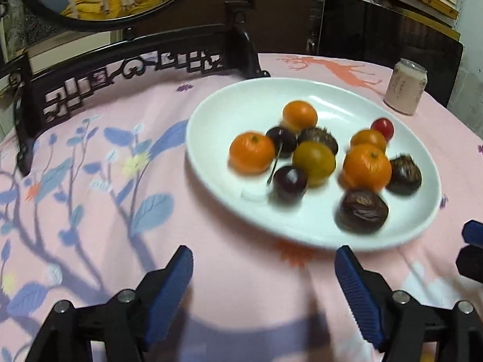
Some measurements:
Query: If a box is put right beside the round dark wrinkled fruit at column 405, row 181 on its left-hand side in the picture, is it horizontally closer to the orange at column 253, row 151 than the round dark wrinkled fruit at column 405, row 181 is?
Result: Yes.
Query: Taking x as the pixel column, increasing rightward, which object would argmin over x return: the orange at column 253, row 151 or the round dark wrinkled fruit at column 405, row 181?
Result: The orange.
